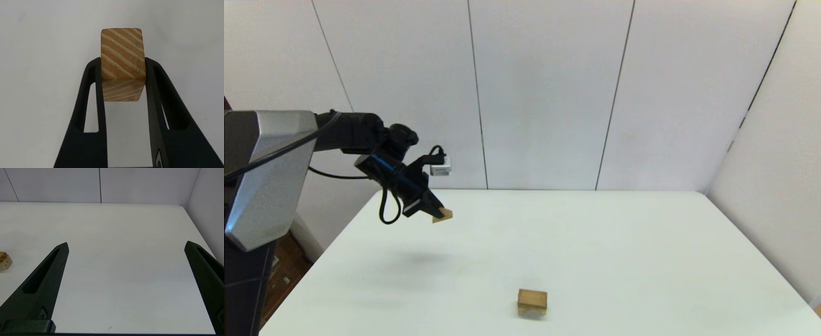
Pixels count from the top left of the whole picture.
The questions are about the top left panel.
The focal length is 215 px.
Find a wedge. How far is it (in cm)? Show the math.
Position in the image: (122, 51)
Edges: (101, 65), (145, 64)
Apparent size = sqrt((145 - 101)^2 + (65 - 64)^2) = 44 px
Actual size: about 2.5 cm
Depth = focal length * actual size / apparent size = 215 * 2.5 / 44 = 12.2 cm
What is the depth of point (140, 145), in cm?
29.9
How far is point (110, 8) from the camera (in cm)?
26.7
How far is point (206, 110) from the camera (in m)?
0.288
